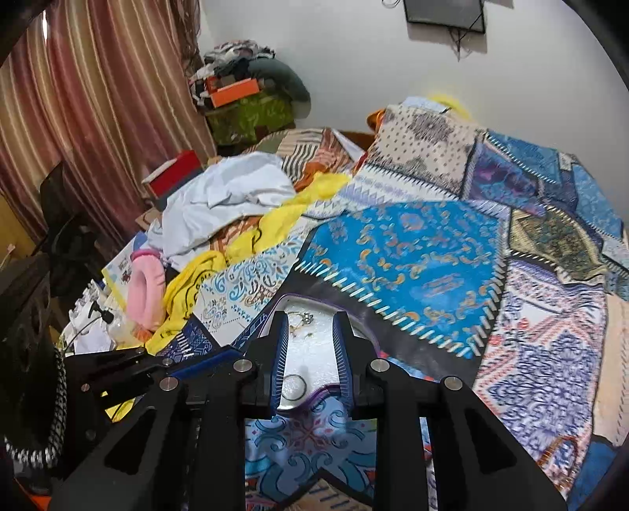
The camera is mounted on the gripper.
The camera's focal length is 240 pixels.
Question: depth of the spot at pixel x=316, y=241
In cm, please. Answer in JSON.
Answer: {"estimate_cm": 27.7}

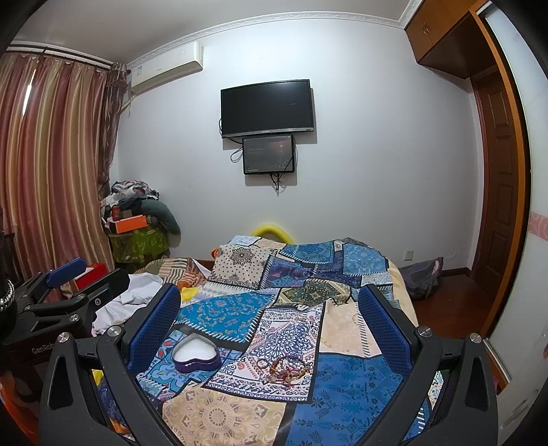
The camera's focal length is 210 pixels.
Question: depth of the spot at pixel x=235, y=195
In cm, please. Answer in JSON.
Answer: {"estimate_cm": 173.6}

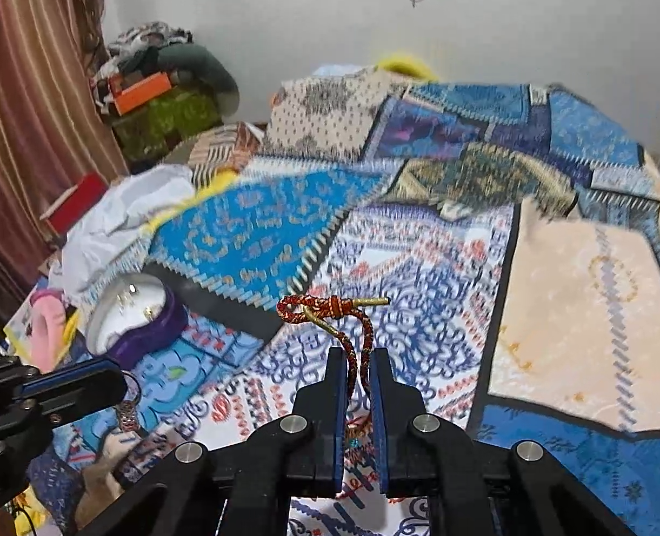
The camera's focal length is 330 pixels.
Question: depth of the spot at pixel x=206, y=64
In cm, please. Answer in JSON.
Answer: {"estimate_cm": 133.5}

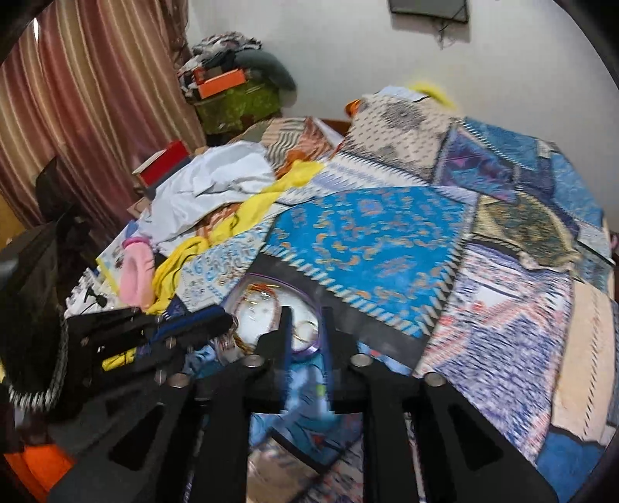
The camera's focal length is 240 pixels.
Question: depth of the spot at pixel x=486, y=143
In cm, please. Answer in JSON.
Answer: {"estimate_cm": 41.9}

